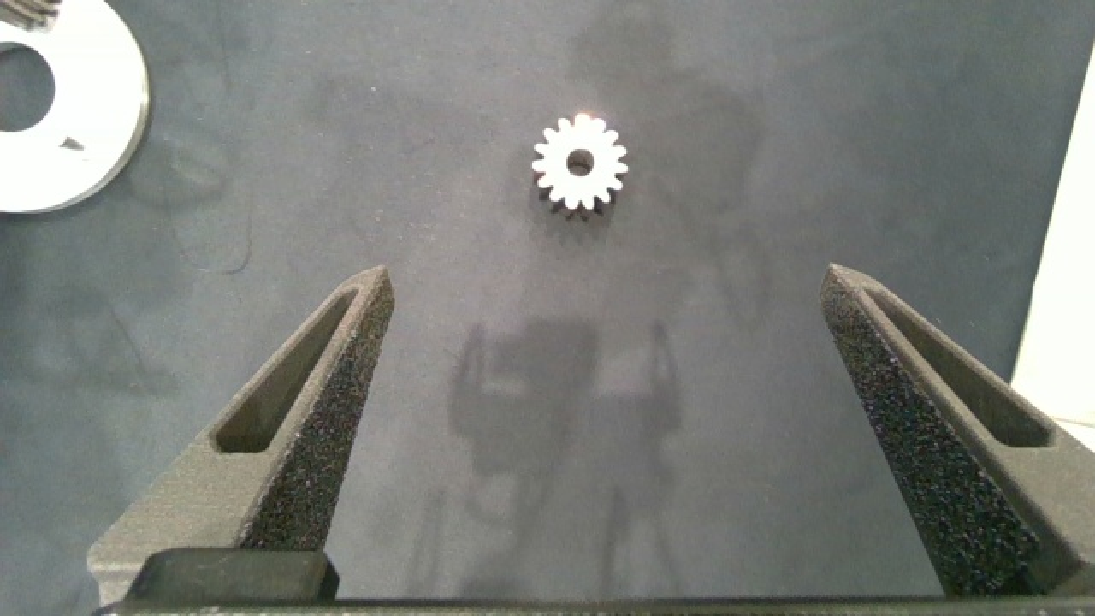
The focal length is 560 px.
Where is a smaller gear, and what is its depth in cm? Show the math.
Pixel: (579, 165)
Edges: (546, 129), (607, 191)
Apparent size = √((607 − 546)² + (191 − 129)²) = 87 px
True size ≈ 4.6 cm
Depth = focal length × true size ÷ apparent size = 560 × 4.6 ÷ 87 = 29.6 cm
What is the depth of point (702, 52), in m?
0.33
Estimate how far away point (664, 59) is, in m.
0.33
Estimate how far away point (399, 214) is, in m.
0.32
